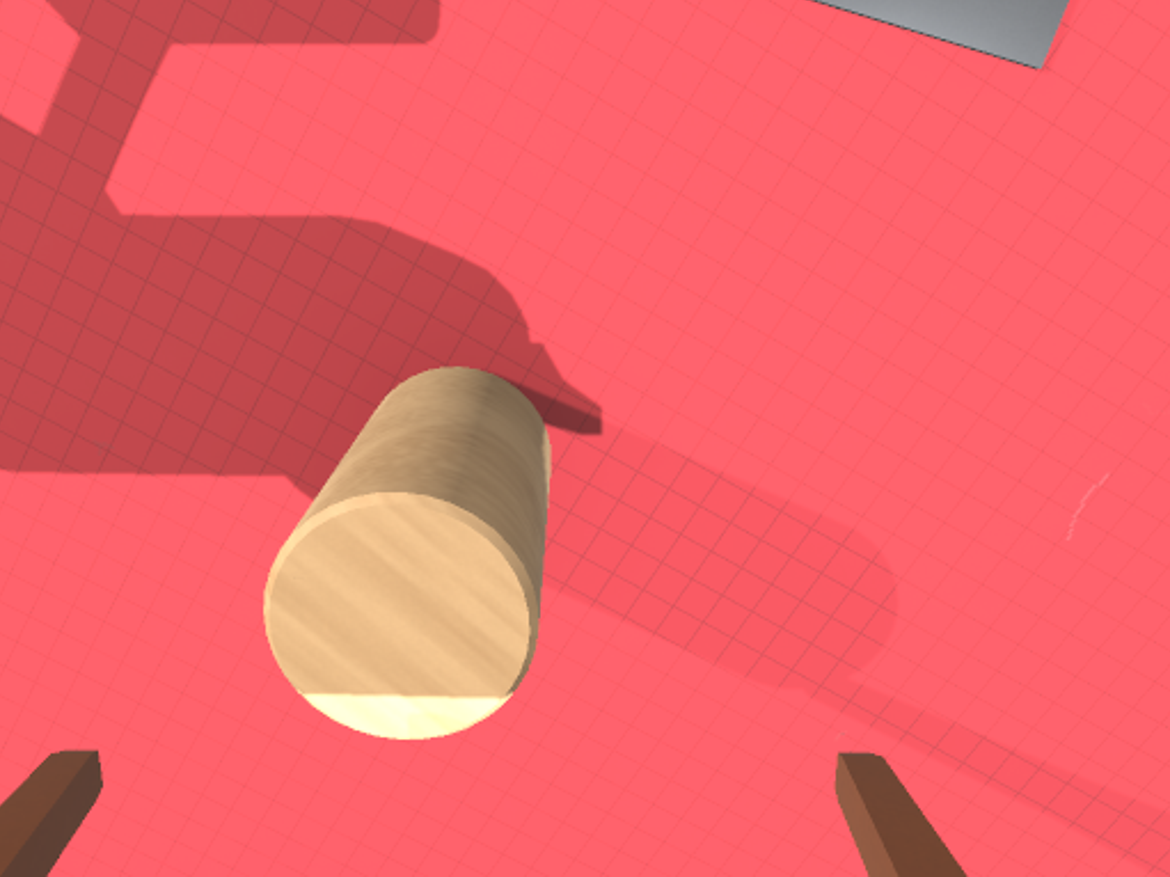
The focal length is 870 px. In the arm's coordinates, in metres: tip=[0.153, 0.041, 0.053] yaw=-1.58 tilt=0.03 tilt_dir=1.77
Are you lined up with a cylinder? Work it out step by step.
Cylinder: at (420, 562)
Going straight down, the gripper lands at: (490, 633)
Error right in the image: about -0.010 m
Error up in the image: about 0.012 m
Image right, in the arm's axes = (cos(yaw), sin(yaw)) = (cos(-1.58), sin(-1.58)) = (-0.009, -1.000)
Image up, in the arm's axes = (-sin(yaw), cos(yaw)) = (1.000, -0.009)
Move = error right * image right + error up * image up = -0.010 * (-0.009, -1.000) + 0.012 * (1.000, -0.009) = (0.012, 0.010) m
New position = tip + move = (0.153, 0.041) + (0.012, 0.010) = (0.165, 0.051) m
Length of the move = sqrt(0.012^2 + 0.010^2) = 0.016 m
Lined up (within 0.02 m)? 0.016 < 0.02, so yes
